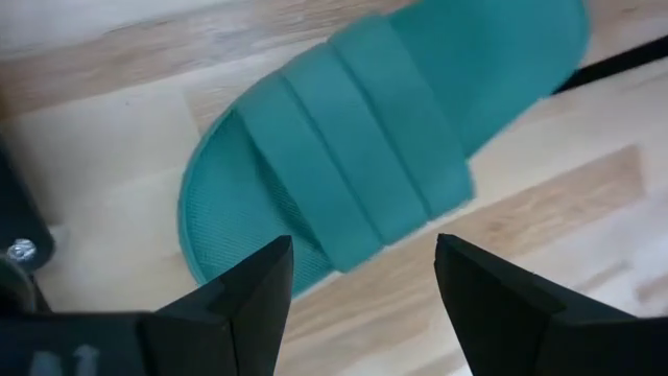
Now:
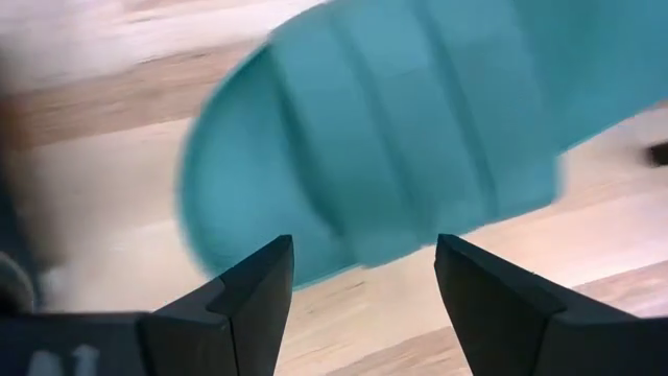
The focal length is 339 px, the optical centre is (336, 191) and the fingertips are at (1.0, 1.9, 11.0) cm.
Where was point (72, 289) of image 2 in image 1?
[72, 245]
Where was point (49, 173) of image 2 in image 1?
[34, 139]
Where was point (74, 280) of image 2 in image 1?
[73, 236]
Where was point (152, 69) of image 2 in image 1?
[122, 36]
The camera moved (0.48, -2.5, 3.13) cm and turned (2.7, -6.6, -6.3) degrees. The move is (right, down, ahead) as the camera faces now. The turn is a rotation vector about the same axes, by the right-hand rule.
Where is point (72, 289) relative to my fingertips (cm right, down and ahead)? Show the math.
Match in image 1: (72, 245)
Lens distortion: small
Without the rotation = (72, 245) rotated by (-2.7, 6.6, 6.3) degrees = (124, 231)
Shift in y = 231 - 289 = -58 px
Pixels from centre = 231 - 191 = 40 px
Depth = (focal length · move down - pixels from centre · move ahead) / shift = (339 · (-2.5) - 40 · 3.13) / (-58) = (-847.5 - 125.2) / (-58) = -972.7 / (-58) = 16.8 cm
Right of the camera ≈ -13.3 cm
Down from the camera ≈ 5.0 cm
Offset = (right, down, depth) - fingertips = (-13.3, 5.0, 16.8) - (1.0, 1.9, 11.0) = (-14.3, 3.1, 5.8) cm
Between the fingers? no
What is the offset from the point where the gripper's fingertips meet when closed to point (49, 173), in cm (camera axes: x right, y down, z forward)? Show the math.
Match in image 1: (34, 139)
Lens distortion: small
Without the rotation = (34, 139) rotated by (-2.7, 6.6, 6.3) degrees = (105, 131)
Shift in x = 105 - 49 = 56 px
Pixels from centre = 105 - 336 = -231 px
Depth = (focal length · move right - pixels from centre · move ahead) / shift = (339 · 0.48 - (-231) · 3.13) / 56 = (162.72 - (-723.03)) / 56 = 885.75 / 56 = 15.8 cm
Right of the camera ≈ -13.6 cm
Down from the camera ≈ -0.8 cm
Offset = (right, down, depth) - fingertips = (-13.6, -0.8, 15.8) - (1.0, 1.9, 11.0) = (-14.6, -2.7, 4.8) cm
Between the fingers? no
